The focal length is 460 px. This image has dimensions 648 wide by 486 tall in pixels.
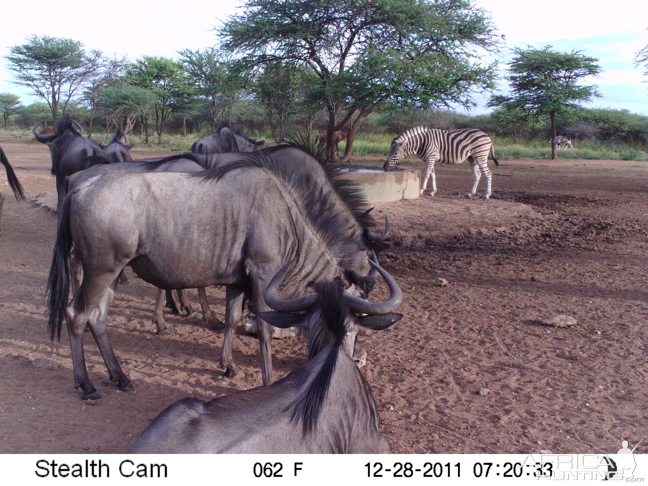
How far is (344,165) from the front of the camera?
4.47 m

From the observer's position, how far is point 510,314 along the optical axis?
5.03 m

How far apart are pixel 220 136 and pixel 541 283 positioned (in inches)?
206

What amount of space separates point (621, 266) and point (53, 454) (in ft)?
22.9

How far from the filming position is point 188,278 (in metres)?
3.55

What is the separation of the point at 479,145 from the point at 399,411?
37.9 feet

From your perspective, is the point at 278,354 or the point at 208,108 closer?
the point at 278,354

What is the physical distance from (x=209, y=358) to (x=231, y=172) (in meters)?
1.72

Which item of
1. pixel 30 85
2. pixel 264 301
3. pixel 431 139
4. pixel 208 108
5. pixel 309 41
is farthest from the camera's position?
pixel 208 108

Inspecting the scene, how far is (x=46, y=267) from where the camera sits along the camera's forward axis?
645cm

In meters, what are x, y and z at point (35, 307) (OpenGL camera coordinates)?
(-3.18, -0.71, -5.13)

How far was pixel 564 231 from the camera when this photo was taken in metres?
8.92

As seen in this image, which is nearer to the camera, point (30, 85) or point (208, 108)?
point (30, 85)

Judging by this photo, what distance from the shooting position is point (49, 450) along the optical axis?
279 cm

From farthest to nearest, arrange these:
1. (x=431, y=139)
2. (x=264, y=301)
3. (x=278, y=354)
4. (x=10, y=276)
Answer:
(x=431, y=139), (x=10, y=276), (x=278, y=354), (x=264, y=301)

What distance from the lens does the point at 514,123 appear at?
111ft

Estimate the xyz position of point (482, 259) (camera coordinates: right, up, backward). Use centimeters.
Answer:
(244, -26, -714)

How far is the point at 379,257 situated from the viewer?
697cm

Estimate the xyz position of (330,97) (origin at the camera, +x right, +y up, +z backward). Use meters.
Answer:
(0.24, 5.29, -16.89)

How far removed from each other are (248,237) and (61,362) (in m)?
2.03

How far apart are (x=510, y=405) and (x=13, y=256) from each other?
22.5 feet

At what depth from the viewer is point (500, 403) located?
3383 mm

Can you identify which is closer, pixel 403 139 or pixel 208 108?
pixel 403 139
